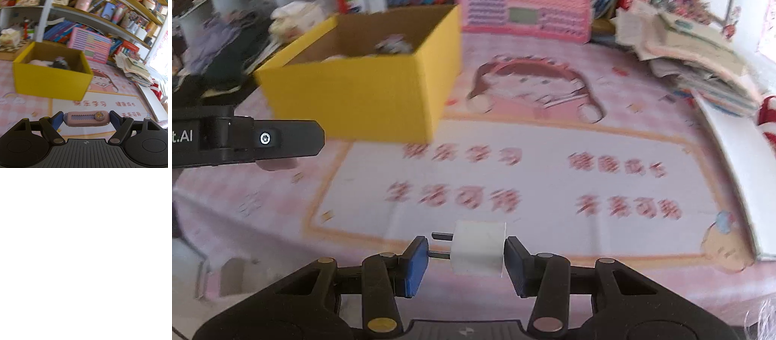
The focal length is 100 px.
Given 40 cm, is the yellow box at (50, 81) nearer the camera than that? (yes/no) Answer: yes
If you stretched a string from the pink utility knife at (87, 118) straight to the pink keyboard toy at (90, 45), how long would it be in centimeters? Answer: approx 63.0 cm
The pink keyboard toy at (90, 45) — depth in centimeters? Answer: About 66.4 cm from the camera.
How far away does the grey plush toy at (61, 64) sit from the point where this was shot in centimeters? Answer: Around 37.9 cm.
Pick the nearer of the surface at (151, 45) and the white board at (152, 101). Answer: The white board at (152, 101) is closer to the camera.
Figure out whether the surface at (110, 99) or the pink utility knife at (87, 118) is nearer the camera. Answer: It's the pink utility knife at (87, 118).
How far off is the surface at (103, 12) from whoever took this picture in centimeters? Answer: It's about 55.4 cm away.
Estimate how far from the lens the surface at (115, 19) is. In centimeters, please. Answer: It's 58.6 cm away.
